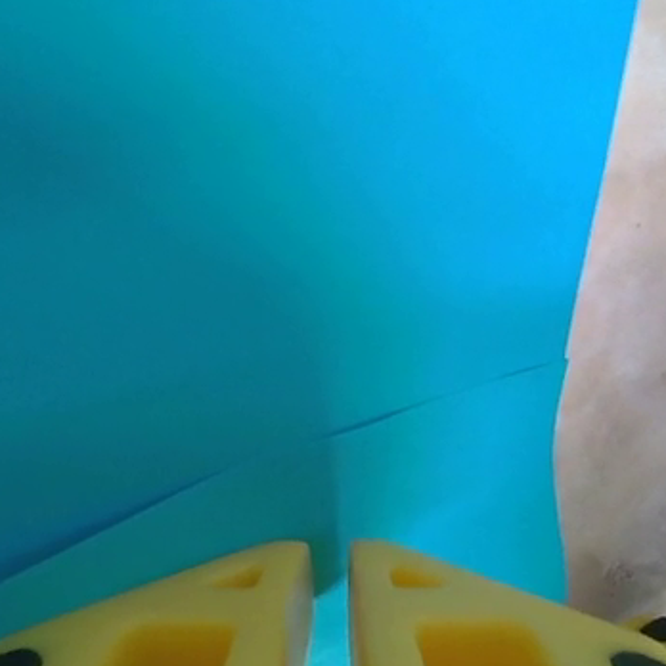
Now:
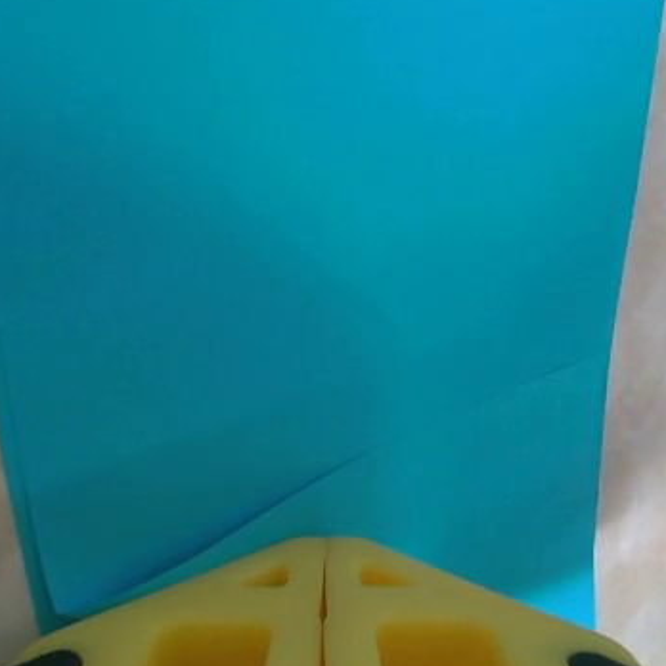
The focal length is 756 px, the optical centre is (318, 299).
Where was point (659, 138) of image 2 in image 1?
[625, 60]
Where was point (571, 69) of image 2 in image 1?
out of view
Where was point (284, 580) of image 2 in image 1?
on the gripper
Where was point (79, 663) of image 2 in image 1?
on the gripper
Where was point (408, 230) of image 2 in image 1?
[243, 121]
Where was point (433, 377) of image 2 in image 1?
[280, 321]
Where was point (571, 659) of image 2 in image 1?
on the gripper
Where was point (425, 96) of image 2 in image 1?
out of view
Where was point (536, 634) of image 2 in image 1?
on the gripper
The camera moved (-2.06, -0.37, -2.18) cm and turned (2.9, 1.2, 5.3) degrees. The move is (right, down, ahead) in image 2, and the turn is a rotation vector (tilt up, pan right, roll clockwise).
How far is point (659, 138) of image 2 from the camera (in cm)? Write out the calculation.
In image 1: (625, 60)
Lens distortion: small
Corrected for the turn = (625, 60) rotated by (-2.9, -1.2, -5.3) degrees = (581, 77)
Shift in x = 581 - 659 = -78 px
Pixels from centre = 581 - 318 = 263 px
Depth = (focal length * move right - pixels from centre * move ahead) / shift = (756 * (-2.06) - 263 * (-2.18)) / (-78) = (-1557.36 - (-573.34)) / (-78) = -984.02 / (-78) = 12.6 cm
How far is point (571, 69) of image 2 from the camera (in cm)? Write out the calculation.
In image 1: out of view, so can't triangulate
Depth by eye: about 10.5 cm
